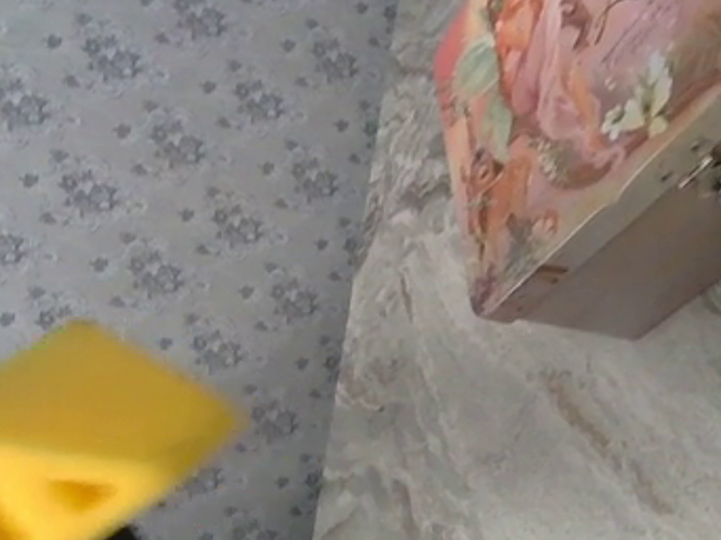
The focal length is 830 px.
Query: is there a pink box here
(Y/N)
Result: Y
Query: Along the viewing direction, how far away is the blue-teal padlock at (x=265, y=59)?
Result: I can't spot any blue-teal padlock.
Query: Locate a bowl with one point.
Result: This photo doesn't show any bowl.
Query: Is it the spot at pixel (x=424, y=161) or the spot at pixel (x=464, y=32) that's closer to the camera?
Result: The spot at pixel (x=464, y=32) is closer to the camera.
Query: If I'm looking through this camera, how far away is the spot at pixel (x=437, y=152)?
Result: 62.8 centimeters, roughly.
